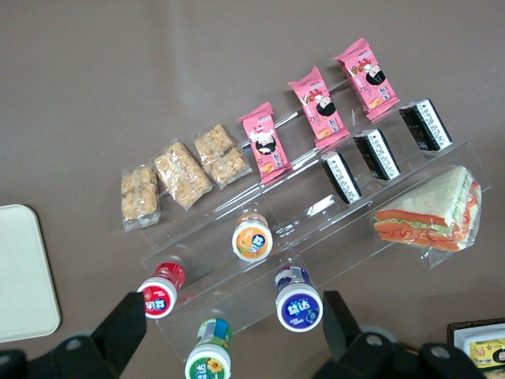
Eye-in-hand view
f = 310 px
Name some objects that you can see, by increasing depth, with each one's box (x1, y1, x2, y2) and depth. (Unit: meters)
1. wrapped sandwich: [374, 166, 481, 251], 0.328 m
2. small white bottle: [275, 266, 323, 332], 0.358 m
3. small white bottle: [185, 319, 233, 379], 0.365 m
4. black and white package: [399, 99, 452, 151], 0.417 m
5. black and white package: [354, 129, 401, 181], 0.424 m
6. black and white package: [321, 151, 361, 205], 0.426 m
7. pink snack packet: [334, 38, 399, 121], 0.492 m
8. pink snack packet: [289, 67, 350, 148], 0.499 m
9. pink snack packet: [239, 103, 292, 184], 0.505 m
10. wrapped beige snack bar: [122, 166, 160, 231], 0.527 m
11. wrapped beige snack bar: [195, 124, 252, 189], 0.532 m
12. wrapped beige snack bar: [153, 141, 212, 210], 0.533 m
13. yellow package: [469, 339, 505, 369], 0.575 m
14. clear plastic tray: [144, 82, 490, 359], 0.582 m
15. white plastic board: [0, 205, 60, 343], 0.600 m

